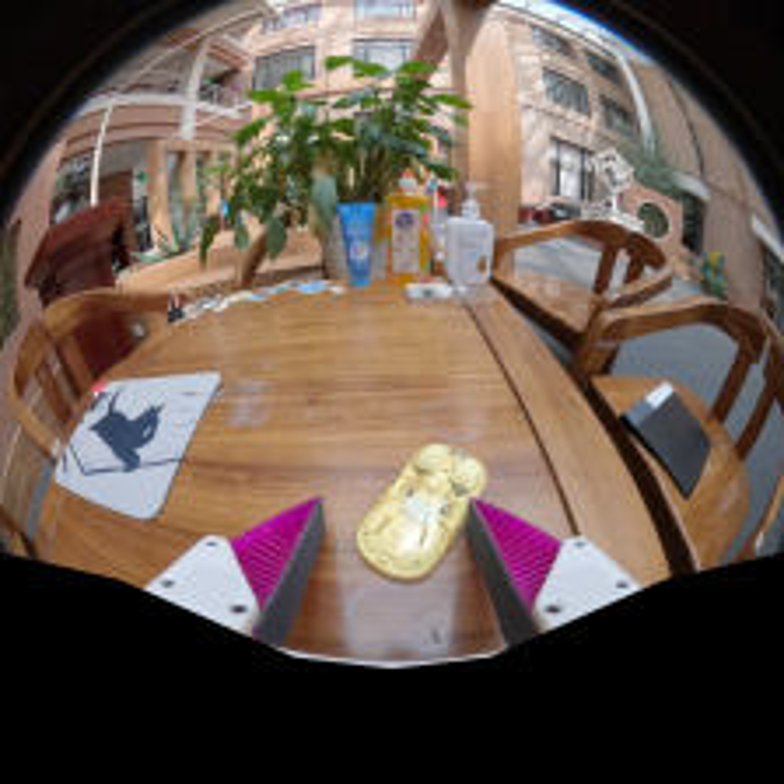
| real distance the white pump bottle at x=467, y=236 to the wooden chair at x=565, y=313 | 0.570 m |
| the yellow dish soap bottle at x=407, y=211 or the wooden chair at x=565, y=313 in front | The yellow dish soap bottle |
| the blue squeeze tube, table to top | 0.154 m |
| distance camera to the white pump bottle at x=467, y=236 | 0.490 m |
